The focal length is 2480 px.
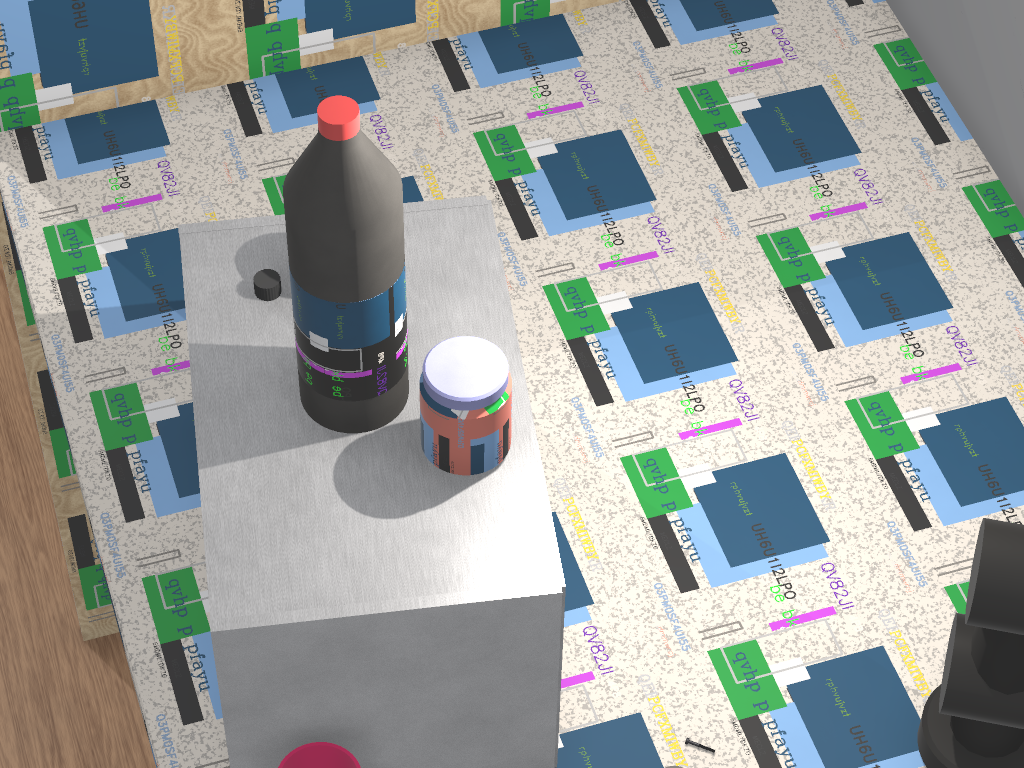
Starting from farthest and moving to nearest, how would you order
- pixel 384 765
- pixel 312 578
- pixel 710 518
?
pixel 710 518 → pixel 384 765 → pixel 312 578

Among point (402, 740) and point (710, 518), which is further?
point (710, 518)

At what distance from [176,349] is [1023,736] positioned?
873 mm

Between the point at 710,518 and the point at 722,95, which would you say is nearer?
the point at 710,518

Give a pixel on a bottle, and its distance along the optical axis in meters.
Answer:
(347,275), 1.830 meters

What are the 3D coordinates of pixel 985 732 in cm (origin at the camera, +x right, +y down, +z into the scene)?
(38.6, 28.4, 202.2)

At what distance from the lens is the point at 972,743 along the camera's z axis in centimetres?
204.1

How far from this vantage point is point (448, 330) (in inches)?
80.43

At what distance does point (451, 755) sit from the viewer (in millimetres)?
2028

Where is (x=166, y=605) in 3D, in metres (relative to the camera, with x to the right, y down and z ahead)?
(-0.304, 0.195, 2.178)

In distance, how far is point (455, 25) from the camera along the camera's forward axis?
8.694ft

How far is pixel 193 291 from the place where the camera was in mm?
2068

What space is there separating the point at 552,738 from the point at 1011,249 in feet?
2.513

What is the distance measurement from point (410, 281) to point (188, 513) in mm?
335

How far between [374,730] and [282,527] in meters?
0.193

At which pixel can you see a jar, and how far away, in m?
[465, 405], 1.877 m

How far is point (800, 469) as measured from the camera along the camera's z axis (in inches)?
89.94

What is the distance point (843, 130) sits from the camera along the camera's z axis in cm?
257.4

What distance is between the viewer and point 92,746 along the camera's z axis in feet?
10.341
